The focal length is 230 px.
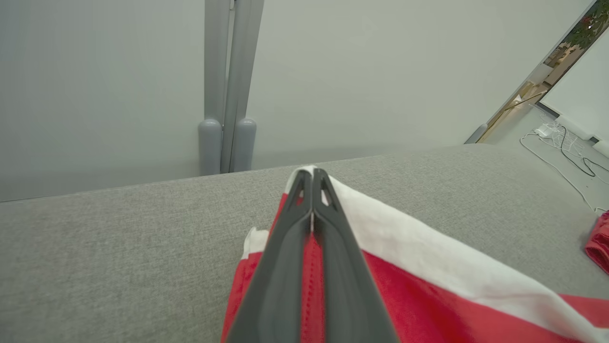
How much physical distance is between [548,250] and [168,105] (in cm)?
54.2

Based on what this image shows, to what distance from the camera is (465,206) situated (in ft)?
0.83

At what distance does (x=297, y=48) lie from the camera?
38.9 centimetres

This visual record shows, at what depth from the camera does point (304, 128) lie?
533mm

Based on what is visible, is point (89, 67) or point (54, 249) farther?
point (89, 67)

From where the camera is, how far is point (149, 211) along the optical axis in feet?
0.50

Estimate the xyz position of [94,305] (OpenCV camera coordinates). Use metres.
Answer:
(-0.099, 0.067, 0.104)

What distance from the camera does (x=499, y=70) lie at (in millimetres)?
644

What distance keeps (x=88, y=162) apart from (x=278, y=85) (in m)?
0.36

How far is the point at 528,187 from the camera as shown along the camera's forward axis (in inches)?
13.52

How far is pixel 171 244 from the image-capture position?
0.14m

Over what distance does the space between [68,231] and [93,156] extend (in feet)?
1.15

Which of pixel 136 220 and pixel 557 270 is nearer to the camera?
pixel 136 220

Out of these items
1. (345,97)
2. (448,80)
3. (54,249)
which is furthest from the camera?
(448,80)

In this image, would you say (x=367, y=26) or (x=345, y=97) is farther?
(x=345, y=97)

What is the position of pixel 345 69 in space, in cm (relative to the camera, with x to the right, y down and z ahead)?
(8.1, -18.7, 45.9)

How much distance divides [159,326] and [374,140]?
63.8 cm

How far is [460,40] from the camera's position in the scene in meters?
0.51

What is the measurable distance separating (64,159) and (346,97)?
53.4 cm

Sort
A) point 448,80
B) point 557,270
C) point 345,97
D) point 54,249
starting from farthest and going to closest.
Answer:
1. point 448,80
2. point 345,97
3. point 557,270
4. point 54,249

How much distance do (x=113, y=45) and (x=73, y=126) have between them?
0.507 feet

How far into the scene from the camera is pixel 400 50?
0.47 metres

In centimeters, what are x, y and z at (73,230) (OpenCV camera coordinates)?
(-13.5, 3.9, 12.9)
